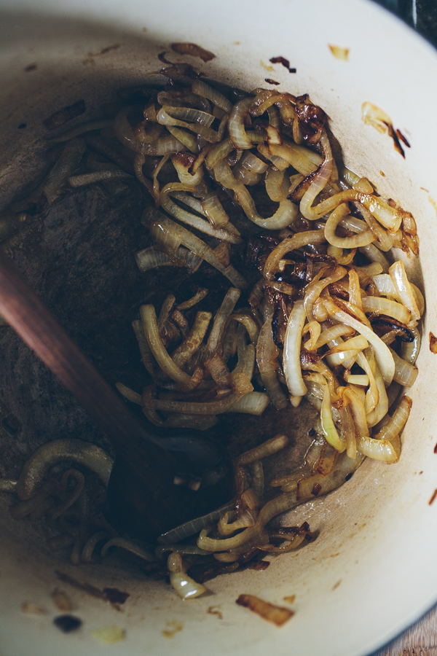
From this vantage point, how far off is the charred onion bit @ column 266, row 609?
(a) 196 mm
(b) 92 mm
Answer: a
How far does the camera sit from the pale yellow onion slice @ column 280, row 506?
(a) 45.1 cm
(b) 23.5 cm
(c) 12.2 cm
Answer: b
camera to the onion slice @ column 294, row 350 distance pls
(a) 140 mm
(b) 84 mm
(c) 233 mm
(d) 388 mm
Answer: c
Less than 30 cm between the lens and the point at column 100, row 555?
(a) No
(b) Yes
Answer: b
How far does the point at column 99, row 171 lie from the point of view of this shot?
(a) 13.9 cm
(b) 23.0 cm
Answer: b
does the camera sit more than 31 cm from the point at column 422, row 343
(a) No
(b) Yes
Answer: a
